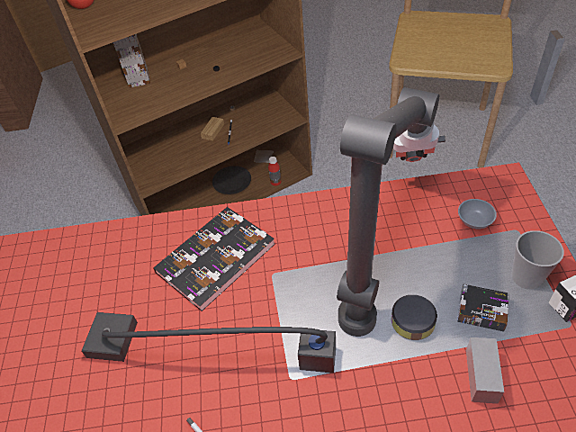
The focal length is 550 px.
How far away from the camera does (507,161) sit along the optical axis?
232.2 centimetres

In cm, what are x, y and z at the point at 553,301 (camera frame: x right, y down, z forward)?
(51.3, 16.6, 107.0)

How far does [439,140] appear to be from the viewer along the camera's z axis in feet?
3.685

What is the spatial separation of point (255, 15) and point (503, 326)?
1491 millimetres

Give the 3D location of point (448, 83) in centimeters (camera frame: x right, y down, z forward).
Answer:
(78.2, -64.6, 269.3)

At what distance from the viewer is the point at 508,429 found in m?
0.936

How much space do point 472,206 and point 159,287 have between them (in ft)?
2.340

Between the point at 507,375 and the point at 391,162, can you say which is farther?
the point at 391,162

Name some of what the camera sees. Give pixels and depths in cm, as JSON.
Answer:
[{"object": "book", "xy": [214, 257], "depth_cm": 119.6}, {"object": "box", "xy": [483, 308], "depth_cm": 105.6}, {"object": "block", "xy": [484, 371], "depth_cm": 95.3}, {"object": "can", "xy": [414, 317], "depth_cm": 104.8}]

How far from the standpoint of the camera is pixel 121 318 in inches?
43.28

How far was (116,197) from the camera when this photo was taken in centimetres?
236.5

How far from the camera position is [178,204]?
90.37 inches

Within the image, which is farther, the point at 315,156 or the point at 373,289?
the point at 315,156

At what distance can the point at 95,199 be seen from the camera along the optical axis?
7.767 feet

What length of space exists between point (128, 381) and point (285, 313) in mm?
327

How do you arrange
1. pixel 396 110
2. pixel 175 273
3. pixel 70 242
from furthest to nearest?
pixel 70 242 > pixel 175 273 > pixel 396 110

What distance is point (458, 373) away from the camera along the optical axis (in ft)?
3.305

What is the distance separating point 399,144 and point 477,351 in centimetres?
41.6
